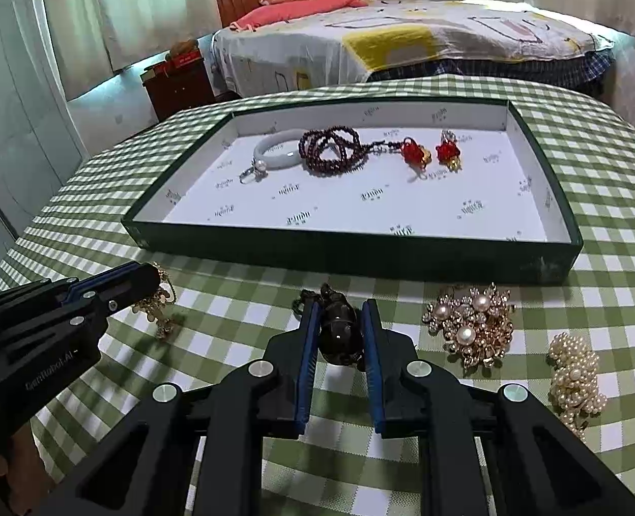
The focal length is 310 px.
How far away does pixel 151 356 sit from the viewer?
176 millimetres

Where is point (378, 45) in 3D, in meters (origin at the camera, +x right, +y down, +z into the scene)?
(0.114, -0.419, 0.508)

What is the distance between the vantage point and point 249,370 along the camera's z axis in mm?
80

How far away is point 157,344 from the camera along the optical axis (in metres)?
0.183

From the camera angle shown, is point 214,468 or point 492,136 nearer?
point 214,468

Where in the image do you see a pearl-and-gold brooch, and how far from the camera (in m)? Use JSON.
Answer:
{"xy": [473, 323], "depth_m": 0.137}

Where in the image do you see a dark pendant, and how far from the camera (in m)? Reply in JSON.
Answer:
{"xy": [341, 331], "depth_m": 0.114}

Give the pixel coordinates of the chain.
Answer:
(161,306)

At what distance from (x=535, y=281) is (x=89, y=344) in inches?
8.71

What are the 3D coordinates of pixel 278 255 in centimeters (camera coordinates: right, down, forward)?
(-2.5, -0.1, 19.6)

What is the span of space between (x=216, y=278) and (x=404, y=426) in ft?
0.572

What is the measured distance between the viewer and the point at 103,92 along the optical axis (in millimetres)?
1794

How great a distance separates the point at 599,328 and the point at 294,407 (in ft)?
0.557

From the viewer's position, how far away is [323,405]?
14.0 centimetres

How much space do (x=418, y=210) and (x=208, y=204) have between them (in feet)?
0.609

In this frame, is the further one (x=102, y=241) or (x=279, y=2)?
(x=279, y=2)

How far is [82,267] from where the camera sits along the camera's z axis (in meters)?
0.263

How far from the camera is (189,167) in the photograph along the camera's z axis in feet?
0.998

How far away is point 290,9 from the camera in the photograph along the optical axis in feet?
5.276
